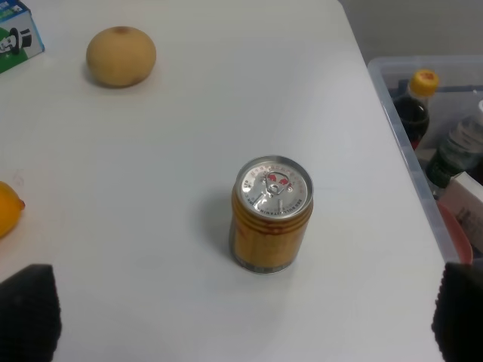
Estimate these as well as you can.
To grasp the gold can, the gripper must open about 6.1 cm.
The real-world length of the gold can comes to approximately 10.3 cm.
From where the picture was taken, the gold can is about 33.5 cm away.
